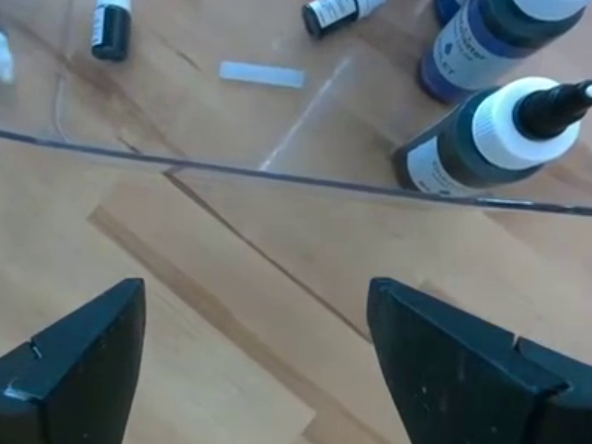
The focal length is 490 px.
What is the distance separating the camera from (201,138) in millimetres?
251

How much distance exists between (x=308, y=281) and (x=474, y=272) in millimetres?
83

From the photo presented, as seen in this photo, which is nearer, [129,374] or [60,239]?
[129,374]

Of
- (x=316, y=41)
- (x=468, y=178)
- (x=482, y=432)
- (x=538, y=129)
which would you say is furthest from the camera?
(x=316, y=41)

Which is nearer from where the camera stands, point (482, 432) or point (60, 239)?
point (482, 432)

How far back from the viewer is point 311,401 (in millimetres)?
247

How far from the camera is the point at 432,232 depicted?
10.18 inches

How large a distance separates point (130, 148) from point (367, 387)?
0.173 metres

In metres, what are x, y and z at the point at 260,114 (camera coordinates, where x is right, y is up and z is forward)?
(-0.019, 0.056, 0.255)

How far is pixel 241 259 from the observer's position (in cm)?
24.9

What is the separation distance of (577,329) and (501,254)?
0.051 m

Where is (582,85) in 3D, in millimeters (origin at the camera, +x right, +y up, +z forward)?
(73, 35, 138)

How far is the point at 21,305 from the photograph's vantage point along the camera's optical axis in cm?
23.7

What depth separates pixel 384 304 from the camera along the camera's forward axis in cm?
10.0

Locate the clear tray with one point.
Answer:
(239, 157)

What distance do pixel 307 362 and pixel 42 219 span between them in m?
0.157

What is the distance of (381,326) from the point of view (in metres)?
0.102

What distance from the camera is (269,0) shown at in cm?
25.9
